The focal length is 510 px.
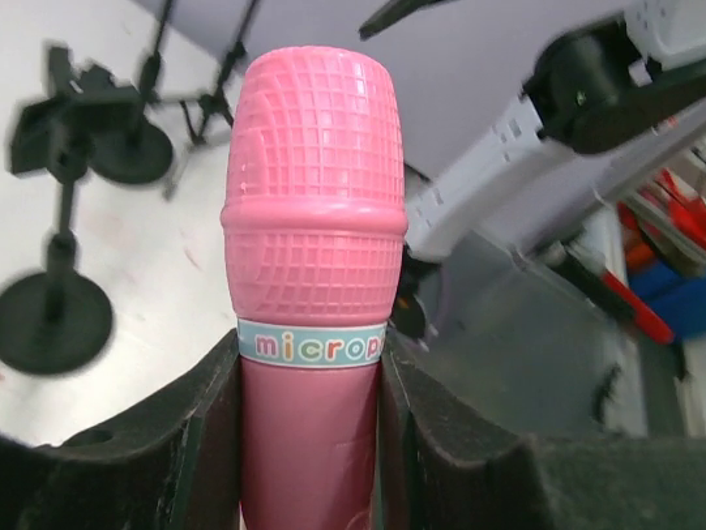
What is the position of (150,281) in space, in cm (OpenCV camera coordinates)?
(-22.3, 1.8, 55.7)

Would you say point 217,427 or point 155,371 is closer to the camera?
point 217,427

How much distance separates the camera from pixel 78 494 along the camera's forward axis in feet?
0.154

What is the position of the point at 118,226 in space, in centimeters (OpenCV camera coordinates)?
(-26.6, -4.4, 57.0)

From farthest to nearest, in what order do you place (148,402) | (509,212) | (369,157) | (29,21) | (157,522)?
(509,212)
(29,21)
(369,157)
(148,402)
(157,522)

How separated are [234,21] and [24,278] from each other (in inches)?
20.34

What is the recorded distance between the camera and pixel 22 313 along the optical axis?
46.1cm

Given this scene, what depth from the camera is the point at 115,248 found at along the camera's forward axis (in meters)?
0.556

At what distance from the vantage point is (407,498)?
0.259 feet

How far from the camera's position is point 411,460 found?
0.076 m

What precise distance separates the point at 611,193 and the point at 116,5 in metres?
0.796

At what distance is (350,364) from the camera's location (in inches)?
4.49

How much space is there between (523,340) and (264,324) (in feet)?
2.547

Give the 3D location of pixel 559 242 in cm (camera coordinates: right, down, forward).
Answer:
(35.2, -3.9, 88.2)

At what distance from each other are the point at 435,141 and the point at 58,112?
0.681 m

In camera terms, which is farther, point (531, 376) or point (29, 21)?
point (531, 376)

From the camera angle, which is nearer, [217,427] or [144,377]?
[217,427]

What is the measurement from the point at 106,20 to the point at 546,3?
23.96 inches

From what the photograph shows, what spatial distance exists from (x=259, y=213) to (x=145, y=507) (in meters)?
0.061

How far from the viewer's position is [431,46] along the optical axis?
2.460ft

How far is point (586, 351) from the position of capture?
892mm

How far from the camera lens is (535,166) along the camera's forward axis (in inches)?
18.13

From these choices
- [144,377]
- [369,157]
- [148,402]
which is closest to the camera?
[148,402]
